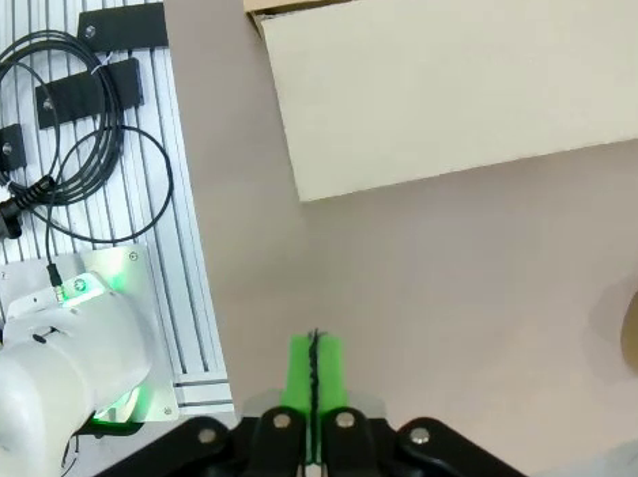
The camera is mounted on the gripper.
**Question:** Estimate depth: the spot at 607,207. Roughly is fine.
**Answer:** About 42 centimetres

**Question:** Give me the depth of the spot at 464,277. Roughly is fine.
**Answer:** About 43 centimetres

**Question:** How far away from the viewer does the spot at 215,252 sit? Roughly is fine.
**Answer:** About 43 centimetres

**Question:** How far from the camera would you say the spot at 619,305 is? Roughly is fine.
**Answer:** About 43 centimetres

